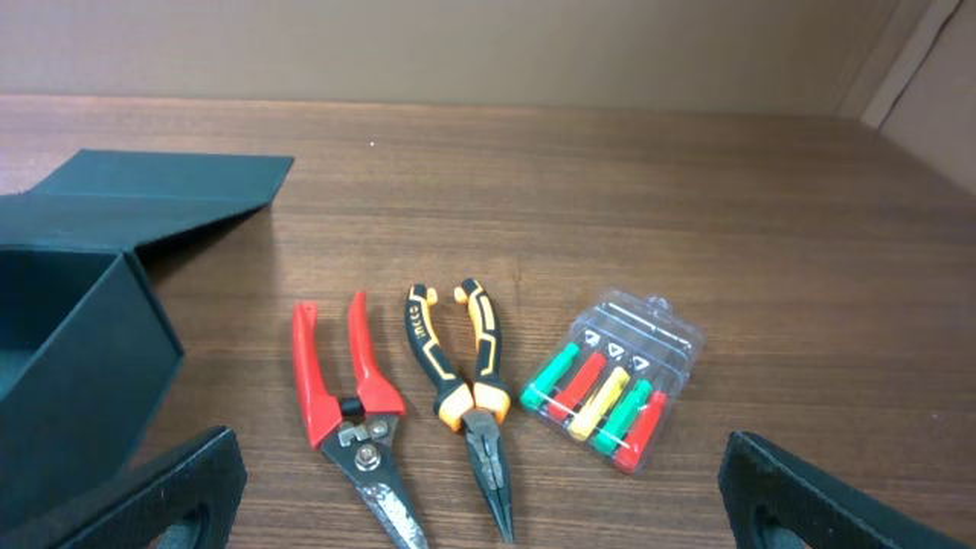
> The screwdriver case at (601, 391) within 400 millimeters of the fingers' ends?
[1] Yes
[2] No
1
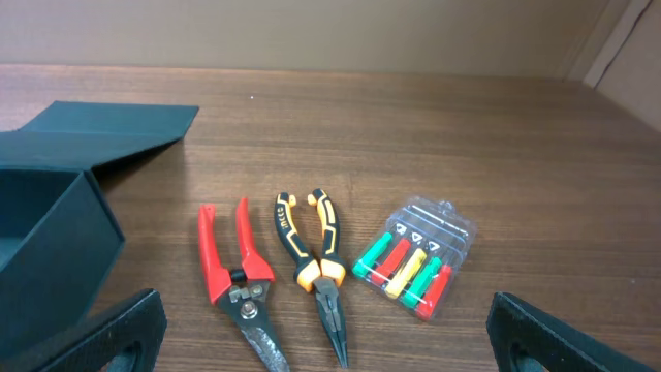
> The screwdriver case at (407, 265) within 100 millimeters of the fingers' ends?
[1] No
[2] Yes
1
